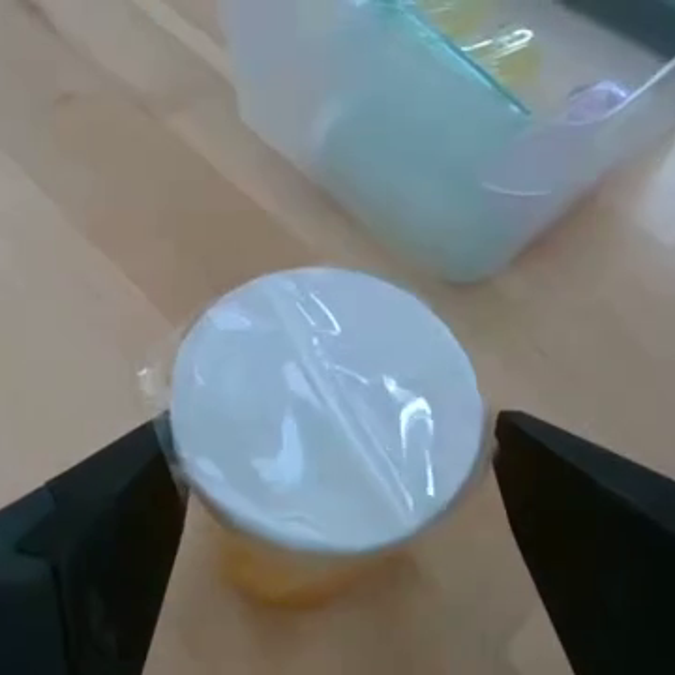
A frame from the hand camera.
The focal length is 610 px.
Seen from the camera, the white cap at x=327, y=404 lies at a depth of 9.3 centimetres.
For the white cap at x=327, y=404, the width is 4.7 centimetres.
